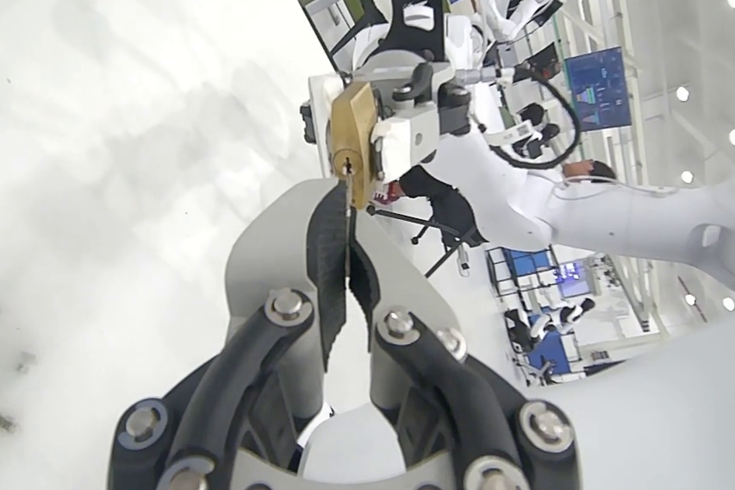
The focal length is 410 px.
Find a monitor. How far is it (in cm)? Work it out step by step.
Pixel: (595, 91)
Edge pixels: (591, 52), (604, 128)
Span in pixels = sqrt((604 - 591)^2 + (128 - 52)^2) = 77 px
Physical span: about 96.6 cm
Depth = focal length * physical span / span in pixels = 410 * 96.6 / 77 = 514.4 cm
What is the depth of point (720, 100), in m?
4.530
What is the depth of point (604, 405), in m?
0.323
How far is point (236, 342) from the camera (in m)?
0.082
